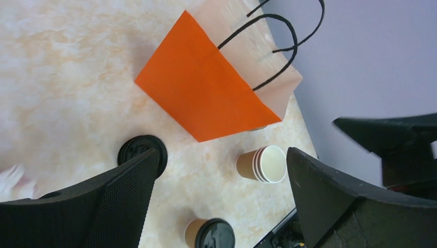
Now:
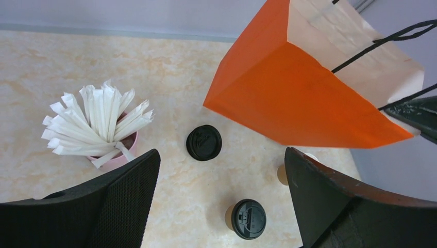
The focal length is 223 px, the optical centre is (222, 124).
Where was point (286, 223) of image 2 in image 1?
[251, 217]
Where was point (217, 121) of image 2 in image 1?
[157, 119]
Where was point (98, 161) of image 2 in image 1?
out of view
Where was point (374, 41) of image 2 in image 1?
moved
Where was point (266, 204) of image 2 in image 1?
[227, 204]
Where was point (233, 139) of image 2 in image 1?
[181, 138]
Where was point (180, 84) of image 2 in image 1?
[90, 75]
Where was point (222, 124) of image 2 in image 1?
[164, 122]
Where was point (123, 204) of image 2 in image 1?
on the gripper
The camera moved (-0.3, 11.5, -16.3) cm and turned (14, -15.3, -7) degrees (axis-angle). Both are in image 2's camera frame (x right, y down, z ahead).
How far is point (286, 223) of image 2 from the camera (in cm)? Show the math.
Same point in image 1: (251, 217)
Lens distortion: small
Without the rotation = (251, 217) rotated by (-14, 15.3, 7) degrees = (307, 309)
Parallax in y = 309 - 223 = 86 px
Pixels from centre = 309 - 124 = 185 px
Depth = (focal length * move down - pixels from centre * move ahead) / parallax = (223 * 11.5 - 185 * (-16.3)) / 86 = (2564.5 - (-3015.5)) / 86 = 5580 / 86 = 64.9 cm
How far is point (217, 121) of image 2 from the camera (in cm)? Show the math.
Same point in image 1: (157, 119)
Lens distortion: small
Without the rotation = (157, 119) rotated by (-14, 15.3, 7) degrees = (215, 169)
Parallax in y = 169 - 121 = 48 px
Pixels from centre = 169 - 124 = 45 px
Depth = (focal length * move down - pixels from centre * move ahead) / parallax = (223 * 11.5 - 45 * (-16.3)) / 48 = (2564.5 - (-733.5)) / 48 = 3298 / 48 = 68.7 cm
